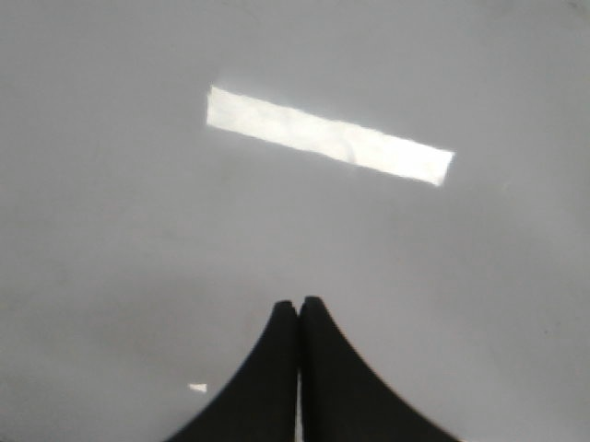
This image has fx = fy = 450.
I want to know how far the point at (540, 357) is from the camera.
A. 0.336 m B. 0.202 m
B
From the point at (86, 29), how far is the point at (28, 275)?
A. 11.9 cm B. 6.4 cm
A
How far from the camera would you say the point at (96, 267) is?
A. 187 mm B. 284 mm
A
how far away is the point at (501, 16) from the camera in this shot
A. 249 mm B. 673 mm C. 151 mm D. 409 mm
A
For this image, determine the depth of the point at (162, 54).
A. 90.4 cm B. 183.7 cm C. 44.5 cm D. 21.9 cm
D
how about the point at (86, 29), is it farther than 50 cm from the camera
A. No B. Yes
A
